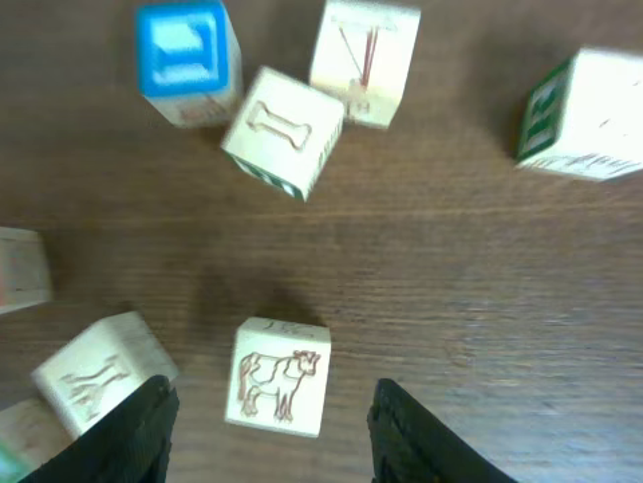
| the cube at pixel (x=602, y=114) L/R | Right |
